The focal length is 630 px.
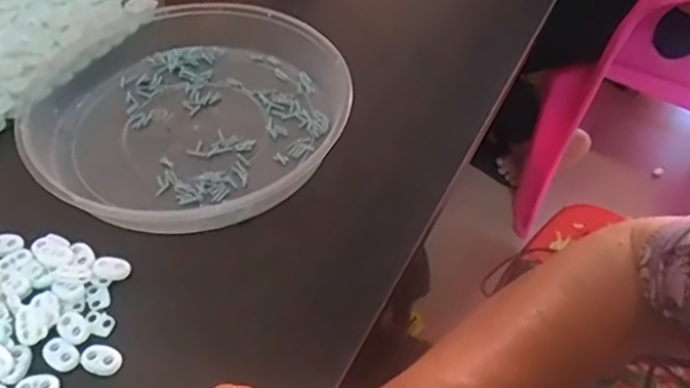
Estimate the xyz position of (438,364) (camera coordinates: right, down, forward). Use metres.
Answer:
(0.042, 0.077, 0.285)

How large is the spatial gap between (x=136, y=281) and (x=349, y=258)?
0.14m

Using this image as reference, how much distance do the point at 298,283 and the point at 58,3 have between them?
0.36 metres

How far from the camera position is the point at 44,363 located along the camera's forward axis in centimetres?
34.4

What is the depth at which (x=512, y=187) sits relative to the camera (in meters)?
1.46

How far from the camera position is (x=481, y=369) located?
11.25 inches

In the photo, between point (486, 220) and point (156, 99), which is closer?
point (156, 99)

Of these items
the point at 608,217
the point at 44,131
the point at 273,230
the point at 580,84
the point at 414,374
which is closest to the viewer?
the point at 414,374

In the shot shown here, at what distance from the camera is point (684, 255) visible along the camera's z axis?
0.30 meters

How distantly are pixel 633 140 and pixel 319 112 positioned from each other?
4.908 ft

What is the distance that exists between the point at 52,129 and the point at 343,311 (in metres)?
0.27

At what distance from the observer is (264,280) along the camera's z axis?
41.1 cm

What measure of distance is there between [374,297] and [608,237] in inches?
6.11

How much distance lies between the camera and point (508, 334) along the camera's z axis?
302 mm

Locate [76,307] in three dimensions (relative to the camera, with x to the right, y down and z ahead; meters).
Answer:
(-0.160, 0.067, 0.370)

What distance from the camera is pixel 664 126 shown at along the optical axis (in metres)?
1.67

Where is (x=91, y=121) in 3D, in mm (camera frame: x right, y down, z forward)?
(-199, -57, 488)

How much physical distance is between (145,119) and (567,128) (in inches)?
40.78

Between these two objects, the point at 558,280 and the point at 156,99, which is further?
the point at 156,99

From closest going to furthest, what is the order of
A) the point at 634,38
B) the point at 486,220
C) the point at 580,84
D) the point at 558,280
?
1. the point at 558,280
2. the point at 634,38
3. the point at 580,84
4. the point at 486,220

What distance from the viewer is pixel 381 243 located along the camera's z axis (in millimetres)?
440

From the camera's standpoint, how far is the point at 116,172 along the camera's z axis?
451mm

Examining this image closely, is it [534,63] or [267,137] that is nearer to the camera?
[267,137]
